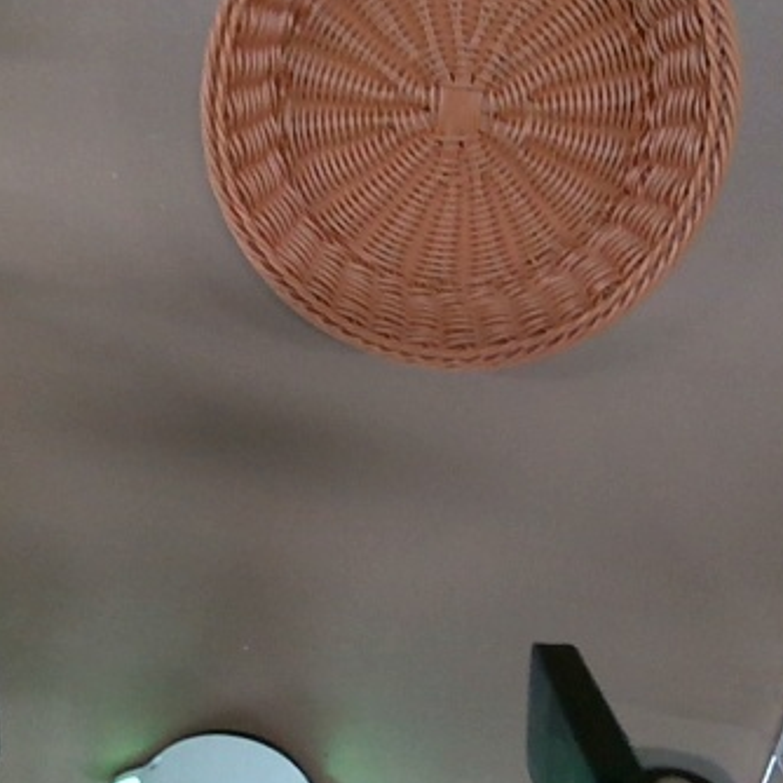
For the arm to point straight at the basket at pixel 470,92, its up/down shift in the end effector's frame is 149 mm up.
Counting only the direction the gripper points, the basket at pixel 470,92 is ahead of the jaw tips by 403 mm.
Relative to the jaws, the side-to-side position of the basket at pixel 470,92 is 93 mm to the right.
